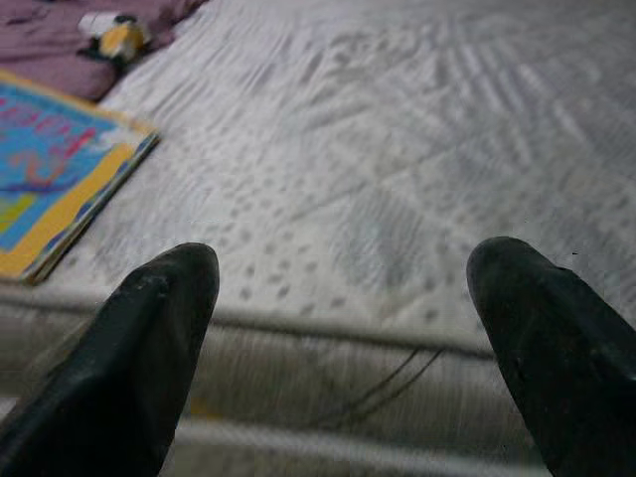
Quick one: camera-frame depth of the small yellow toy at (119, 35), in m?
0.482

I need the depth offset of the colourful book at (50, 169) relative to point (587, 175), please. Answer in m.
-0.045

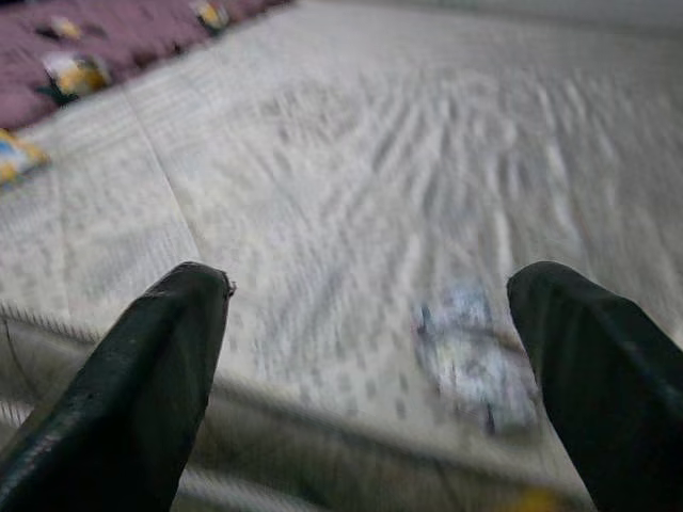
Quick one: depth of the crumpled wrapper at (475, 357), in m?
0.248

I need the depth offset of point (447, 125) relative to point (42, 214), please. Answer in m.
0.193

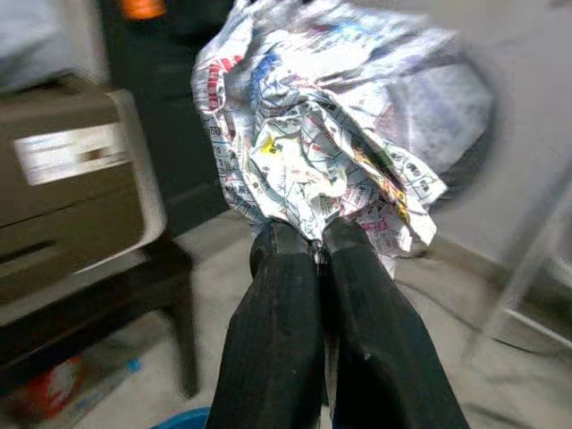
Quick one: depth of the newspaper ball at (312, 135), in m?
0.100

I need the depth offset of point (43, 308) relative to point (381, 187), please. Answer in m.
0.415

